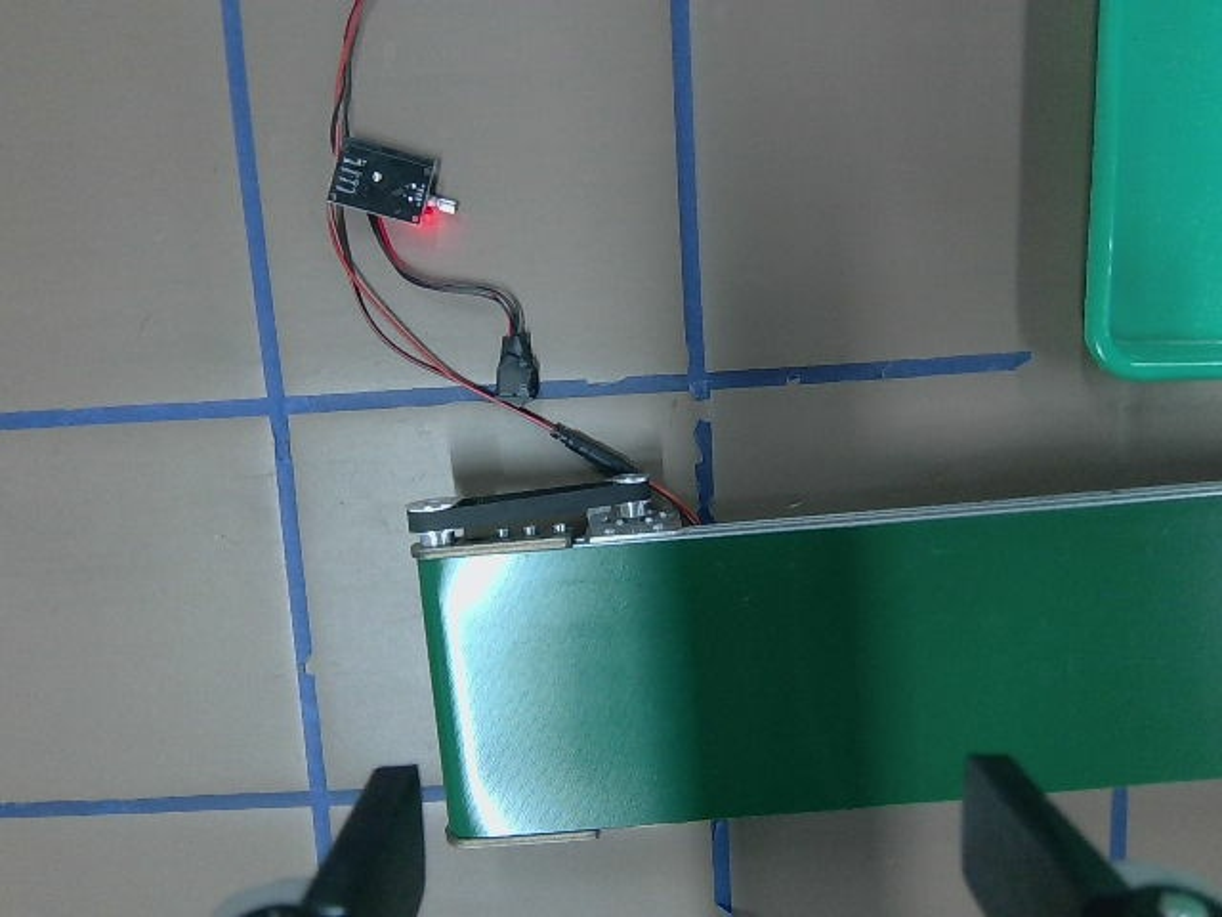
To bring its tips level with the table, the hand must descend 351 millimetres.
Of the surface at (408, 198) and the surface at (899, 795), the surface at (408, 198) is lower.
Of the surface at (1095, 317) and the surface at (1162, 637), the surface at (1095, 317) is lower.
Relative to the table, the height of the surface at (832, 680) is 77 millimetres.
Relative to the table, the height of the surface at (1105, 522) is 76 millimetres.
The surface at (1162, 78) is 0 millimetres above the table.
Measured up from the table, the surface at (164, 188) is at 0 millimetres.
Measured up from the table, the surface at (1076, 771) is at 76 millimetres.
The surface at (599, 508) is 47 millimetres above the table.
